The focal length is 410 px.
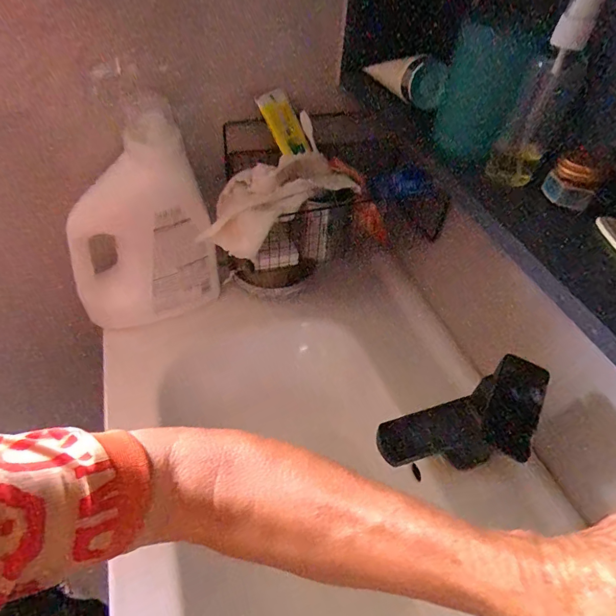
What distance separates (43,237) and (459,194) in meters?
0.529

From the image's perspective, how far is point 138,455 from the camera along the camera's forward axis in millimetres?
215

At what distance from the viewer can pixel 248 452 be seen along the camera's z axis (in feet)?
0.715

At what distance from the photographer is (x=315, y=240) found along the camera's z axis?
21.18 inches

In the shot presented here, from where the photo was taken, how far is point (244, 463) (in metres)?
0.214

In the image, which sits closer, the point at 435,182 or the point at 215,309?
the point at 435,182

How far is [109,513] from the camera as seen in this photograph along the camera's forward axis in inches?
7.49

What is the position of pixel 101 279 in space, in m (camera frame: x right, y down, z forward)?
(-0.275, -0.039, 0.550)

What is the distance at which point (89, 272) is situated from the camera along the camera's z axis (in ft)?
1.770

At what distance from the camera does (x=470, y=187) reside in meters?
0.530

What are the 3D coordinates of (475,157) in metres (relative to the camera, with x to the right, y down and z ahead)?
(0.211, -0.189, 0.519)

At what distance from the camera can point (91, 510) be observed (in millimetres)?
185

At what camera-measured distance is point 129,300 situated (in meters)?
0.581

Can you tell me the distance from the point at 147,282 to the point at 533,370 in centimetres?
47.9

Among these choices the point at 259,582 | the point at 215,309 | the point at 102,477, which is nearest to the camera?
the point at 102,477

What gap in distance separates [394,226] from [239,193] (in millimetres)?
214

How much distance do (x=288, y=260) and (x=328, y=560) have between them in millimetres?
390

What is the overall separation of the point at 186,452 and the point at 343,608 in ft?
1.083

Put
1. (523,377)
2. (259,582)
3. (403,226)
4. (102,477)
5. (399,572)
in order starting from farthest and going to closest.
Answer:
(403,226) > (259,582) > (523,377) > (102,477) > (399,572)

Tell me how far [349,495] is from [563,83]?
329mm

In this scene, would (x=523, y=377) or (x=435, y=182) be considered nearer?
(x=523, y=377)

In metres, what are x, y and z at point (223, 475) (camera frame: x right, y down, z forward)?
(-0.043, 0.086, 0.211)

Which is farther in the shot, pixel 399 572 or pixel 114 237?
pixel 114 237
